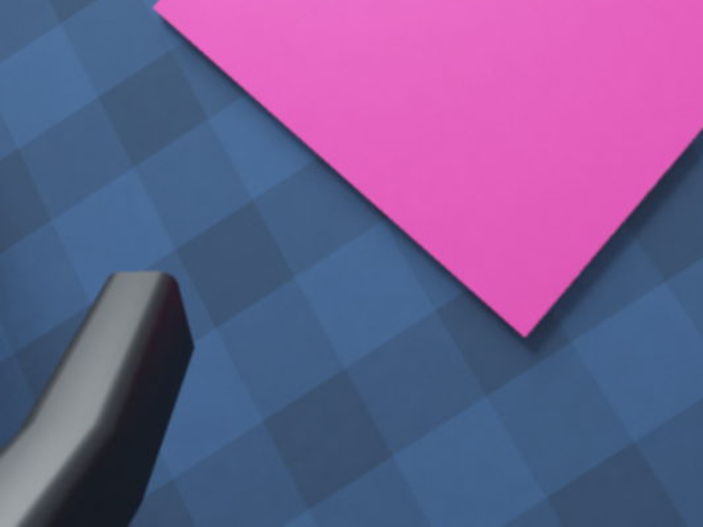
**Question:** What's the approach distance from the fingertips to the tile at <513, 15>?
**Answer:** Something like 7.4 centimeters.

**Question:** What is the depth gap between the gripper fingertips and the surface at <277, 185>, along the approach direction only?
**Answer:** The surface at <277, 185> is 5.6 centimeters ahead.

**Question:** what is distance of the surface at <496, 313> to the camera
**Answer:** Its depth is about 17.3 centimeters.

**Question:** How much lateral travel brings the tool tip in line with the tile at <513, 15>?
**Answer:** That's 1.0 centimeters right.

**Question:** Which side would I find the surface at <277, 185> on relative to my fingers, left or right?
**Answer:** Left, that's it.

